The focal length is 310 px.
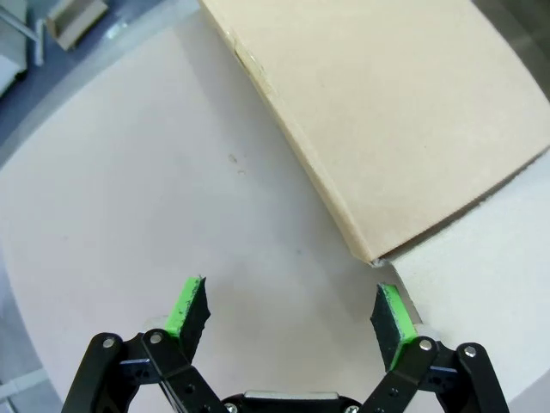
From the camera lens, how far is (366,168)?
0.423 feet

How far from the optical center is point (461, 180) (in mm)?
121

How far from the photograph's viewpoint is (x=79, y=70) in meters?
1.29

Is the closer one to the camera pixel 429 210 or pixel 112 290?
pixel 429 210

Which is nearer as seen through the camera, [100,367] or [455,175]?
[100,367]

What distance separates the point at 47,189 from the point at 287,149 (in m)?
0.26

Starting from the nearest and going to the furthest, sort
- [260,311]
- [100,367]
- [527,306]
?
[100,367] < [527,306] < [260,311]

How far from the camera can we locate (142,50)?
27.7cm

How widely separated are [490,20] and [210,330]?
0.40 m

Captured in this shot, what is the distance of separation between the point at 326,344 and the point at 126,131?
0.26 meters

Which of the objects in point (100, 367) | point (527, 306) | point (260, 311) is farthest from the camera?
point (260, 311)

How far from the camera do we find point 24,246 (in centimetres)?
27.8

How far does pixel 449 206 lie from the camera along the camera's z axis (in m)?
0.12

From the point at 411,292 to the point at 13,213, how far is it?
414mm

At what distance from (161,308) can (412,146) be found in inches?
8.96

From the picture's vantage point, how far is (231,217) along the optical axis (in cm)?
24.6

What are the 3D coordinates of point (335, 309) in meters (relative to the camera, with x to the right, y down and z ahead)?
(0.046, 0.075, 0.227)

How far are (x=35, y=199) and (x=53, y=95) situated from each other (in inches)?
59.59

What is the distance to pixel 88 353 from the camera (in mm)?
83

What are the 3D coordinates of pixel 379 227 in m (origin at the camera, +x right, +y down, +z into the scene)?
(0.044, 0.007, 0.125)

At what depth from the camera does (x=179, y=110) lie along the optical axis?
10.32 inches

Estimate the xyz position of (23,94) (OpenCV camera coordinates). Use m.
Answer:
(-1.534, -0.711, 1.352)
